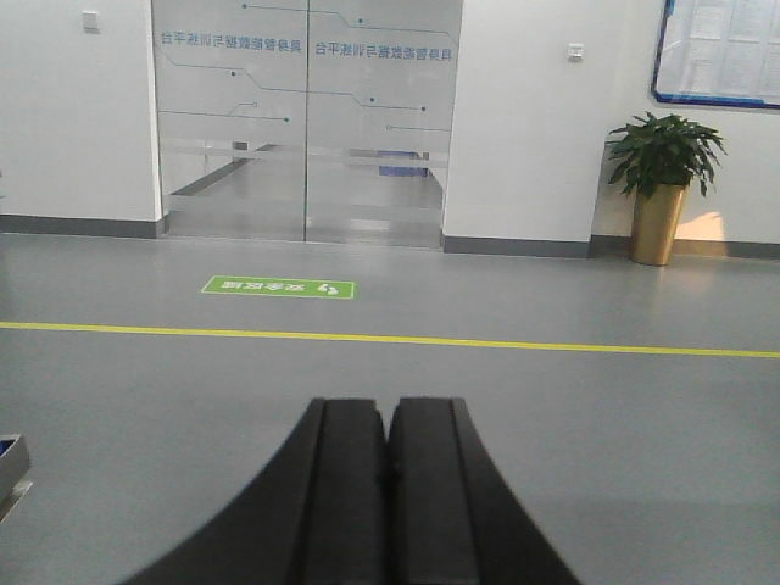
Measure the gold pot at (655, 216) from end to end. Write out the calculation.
Physical span ≈ 51.9 cm
Endpoints: (644, 264), (663, 184)
Apparent span = sqrt((663 - 644)^2 + (264 - 184)^2) = 82 px
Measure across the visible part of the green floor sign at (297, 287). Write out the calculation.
Physical span ≈ 75.2 cm
Endpoints: (208, 283), (355, 290)
Apparent span = sqrt((355 - 208)^2 + (290 - 283)^2) = 147 px
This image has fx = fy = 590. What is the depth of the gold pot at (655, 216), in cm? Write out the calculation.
Depth = focal length * physical span / apparent span = 590 * 51.9 / 82 = 373.4 cm
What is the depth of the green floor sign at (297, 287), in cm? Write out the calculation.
Depth = focal length * physical span / apparent span = 590 * 75.2 / 147 = 301.8 cm
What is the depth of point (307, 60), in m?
3.606
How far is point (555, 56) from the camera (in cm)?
357.2
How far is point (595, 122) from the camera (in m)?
3.682
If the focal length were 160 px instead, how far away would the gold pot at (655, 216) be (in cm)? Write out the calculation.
Depth = focal length * physical span / apparent span = 160 * 51.9 / 82 = 101.3 cm
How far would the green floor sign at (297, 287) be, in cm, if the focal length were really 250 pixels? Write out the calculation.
Depth = focal length * physical span / apparent span = 250 * 75.2 / 147 = 127.9 cm
